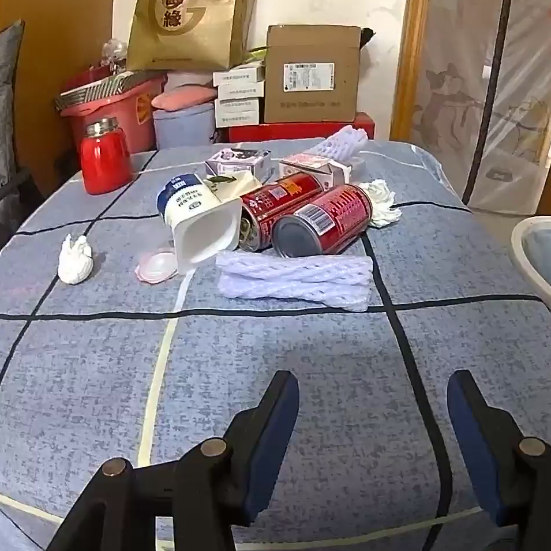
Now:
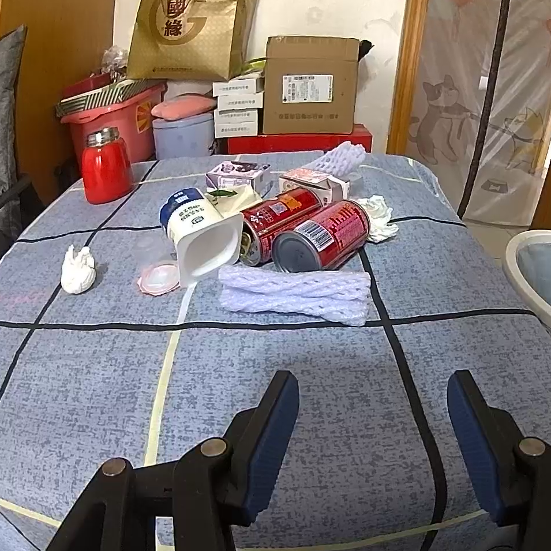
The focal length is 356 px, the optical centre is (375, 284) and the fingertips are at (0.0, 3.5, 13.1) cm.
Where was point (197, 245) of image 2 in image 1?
[194, 231]
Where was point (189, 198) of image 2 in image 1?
[187, 184]
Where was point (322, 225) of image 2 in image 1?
[323, 208]
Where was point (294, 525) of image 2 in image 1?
[293, 520]
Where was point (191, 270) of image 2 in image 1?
[189, 257]
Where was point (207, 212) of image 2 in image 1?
[205, 197]
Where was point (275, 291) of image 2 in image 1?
[274, 276]
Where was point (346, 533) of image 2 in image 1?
[348, 528]
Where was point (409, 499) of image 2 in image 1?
[413, 492]
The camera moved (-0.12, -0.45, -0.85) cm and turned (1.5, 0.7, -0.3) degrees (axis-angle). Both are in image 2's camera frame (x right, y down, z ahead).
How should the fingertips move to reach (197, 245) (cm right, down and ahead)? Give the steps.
In image 1: (194, 231)
Lens distortion: too large to triangulate
Depth by eye ~ 25.5 cm
Right of the camera ~ -14.2 cm
Down from the camera ~ -3.1 cm
From the fingertips = (right, down, depth) - fingertips = (-14.2, -3.1, 25.5) - (0.0, 3.5, 13.1) = (-14.2, -6.6, 12.4) cm
Between the fingers? no
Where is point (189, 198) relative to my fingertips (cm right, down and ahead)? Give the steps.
In image 1: (187, 184)
Lens distortion: too large to triangulate
Depth by eye ~ 26.3 cm
Right of the camera ~ -15.7 cm
Down from the camera ~ -7.2 cm
From the fingertips = (right, down, depth) - fingertips = (-15.7, -7.2, 26.3) - (0.0, 3.5, 13.1) = (-15.7, -10.7, 13.2) cm
Between the fingers? no
